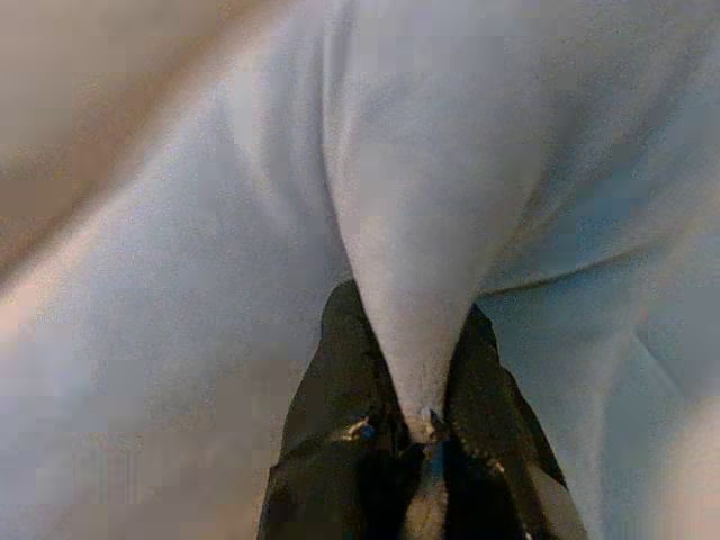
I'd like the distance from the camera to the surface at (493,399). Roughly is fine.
0.06 m
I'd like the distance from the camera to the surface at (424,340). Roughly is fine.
0.07 m
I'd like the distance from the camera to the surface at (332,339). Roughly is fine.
0.07 m
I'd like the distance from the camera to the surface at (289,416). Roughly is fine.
0.07 m
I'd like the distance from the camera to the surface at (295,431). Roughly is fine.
0.06 m
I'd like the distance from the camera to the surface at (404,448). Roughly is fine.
0.06 m
